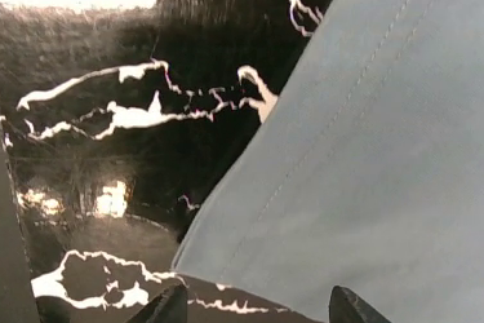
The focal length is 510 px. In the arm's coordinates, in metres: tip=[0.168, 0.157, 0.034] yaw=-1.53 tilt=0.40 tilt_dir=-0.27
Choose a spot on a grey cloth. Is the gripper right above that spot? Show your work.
Grey cloth: pixel (456, 162)
Spot straight below the gripper: (247, 253)
Offset right in the picture ≈ 0.068 m
Offset up in the picture ≈ 0.029 m
Picture right, in the arm's axes = (cos(yaw), sin(yaw)) = (cos(-1.53), sin(-1.53)) = (0.041, -0.999)
Picture up, in the arm's axes = (-sin(yaw), cos(yaw)) = (0.999, 0.041)
Move = offset right × picture right + offset up × picture up = 0.068 × (0.041, -0.999) + 0.029 × (0.999, 0.041) = (0.032, -0.067) m
Target = tip + move = (0.168, 0.157) + (0.032, -0.067) = (0.200, 0.090) m
Length of the move = √(0.032² + (-0.067)²) = 0.074 m
Lined up (within 0.02 m)? 0.074 ≥ 0.02, so no
